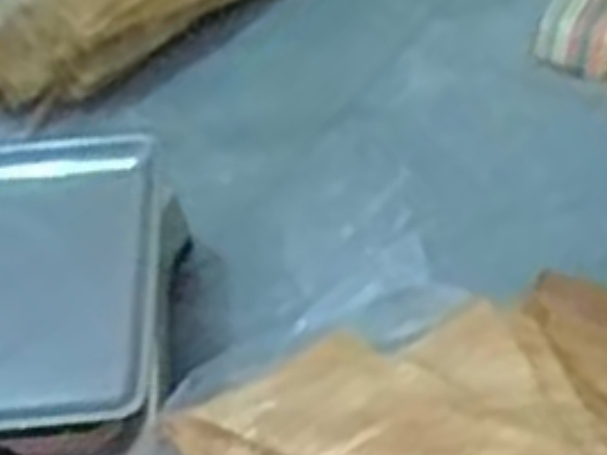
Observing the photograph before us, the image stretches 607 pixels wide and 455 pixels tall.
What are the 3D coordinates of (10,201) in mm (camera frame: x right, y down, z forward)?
(-203, -18, 1044)

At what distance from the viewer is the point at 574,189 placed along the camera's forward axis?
43.99 inches

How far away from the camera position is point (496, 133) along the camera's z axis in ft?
3.641

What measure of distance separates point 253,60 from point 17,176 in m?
0.313

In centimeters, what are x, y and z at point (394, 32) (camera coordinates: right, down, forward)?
(8.2, -17.4, 132.3)

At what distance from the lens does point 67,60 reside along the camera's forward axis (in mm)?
1180

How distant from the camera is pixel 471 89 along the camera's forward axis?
1114 millimetres

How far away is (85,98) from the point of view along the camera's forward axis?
1199 mm

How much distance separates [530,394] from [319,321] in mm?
143

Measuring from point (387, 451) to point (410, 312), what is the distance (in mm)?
117

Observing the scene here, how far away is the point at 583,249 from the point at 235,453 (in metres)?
0.478

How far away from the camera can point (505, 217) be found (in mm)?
1100

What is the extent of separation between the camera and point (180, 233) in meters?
1.053

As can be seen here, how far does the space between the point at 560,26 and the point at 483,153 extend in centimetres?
26.6

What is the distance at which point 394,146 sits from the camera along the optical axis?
3.613 feet

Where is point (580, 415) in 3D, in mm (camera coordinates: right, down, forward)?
(133, 90, 697)

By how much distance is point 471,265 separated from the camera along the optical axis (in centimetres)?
107.9
